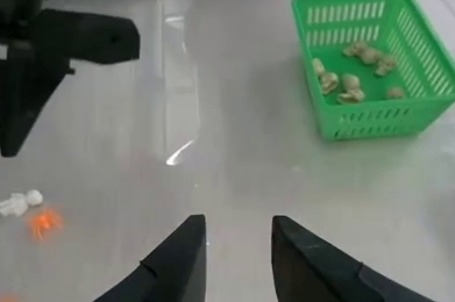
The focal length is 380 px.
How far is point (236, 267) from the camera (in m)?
0.282
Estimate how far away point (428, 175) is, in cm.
30.9
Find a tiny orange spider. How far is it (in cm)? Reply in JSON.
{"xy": [45, 222], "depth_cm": 31.8}
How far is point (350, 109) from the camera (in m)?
0.290
